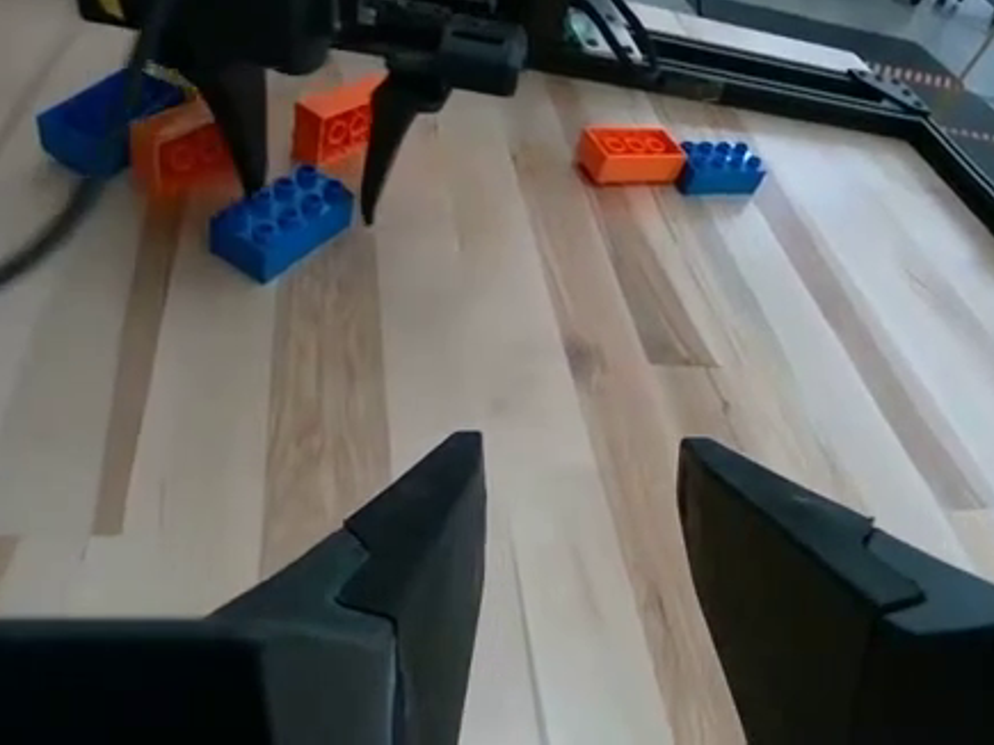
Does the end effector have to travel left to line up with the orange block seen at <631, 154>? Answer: no
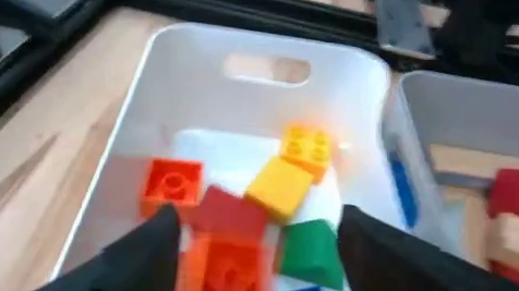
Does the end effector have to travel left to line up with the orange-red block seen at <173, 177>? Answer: yes
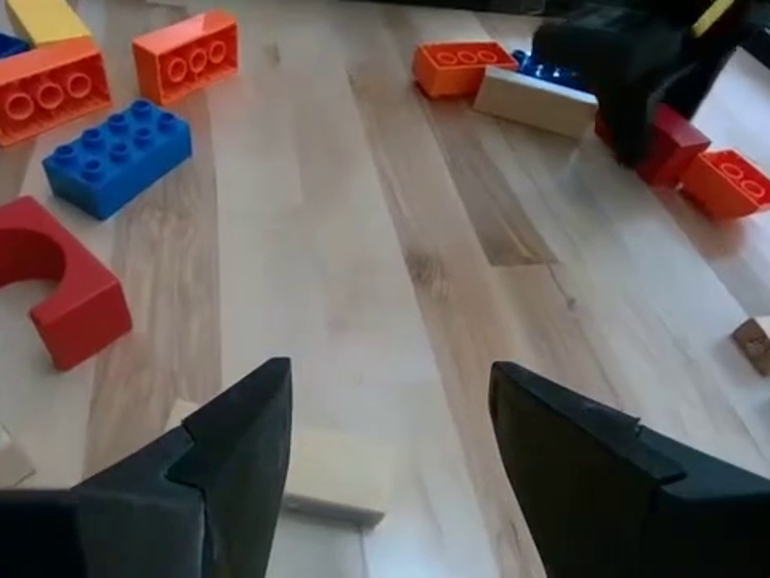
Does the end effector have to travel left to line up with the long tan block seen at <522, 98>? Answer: no
